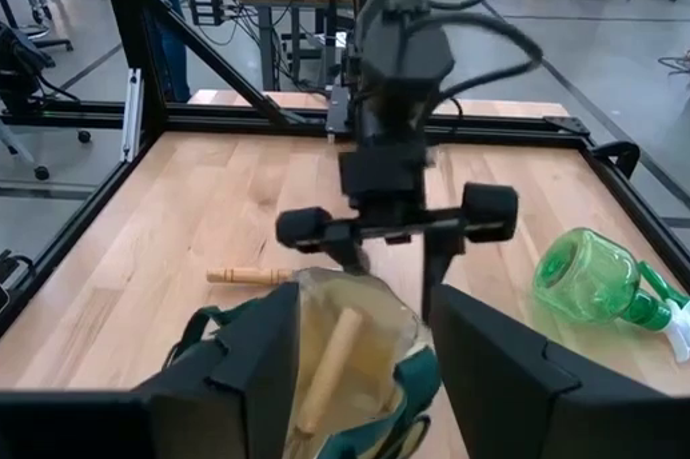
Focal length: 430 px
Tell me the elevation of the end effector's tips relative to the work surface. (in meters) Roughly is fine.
0.26
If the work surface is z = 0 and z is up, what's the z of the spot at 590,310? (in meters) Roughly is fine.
0.03
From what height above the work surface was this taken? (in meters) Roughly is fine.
0.35
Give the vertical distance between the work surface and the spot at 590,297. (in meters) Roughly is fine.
0.04
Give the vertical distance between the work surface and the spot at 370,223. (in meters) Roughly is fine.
0.14
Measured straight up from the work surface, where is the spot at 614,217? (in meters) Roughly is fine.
0.00
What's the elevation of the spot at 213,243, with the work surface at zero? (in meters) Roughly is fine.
0.00
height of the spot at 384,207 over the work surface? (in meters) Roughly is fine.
0.15
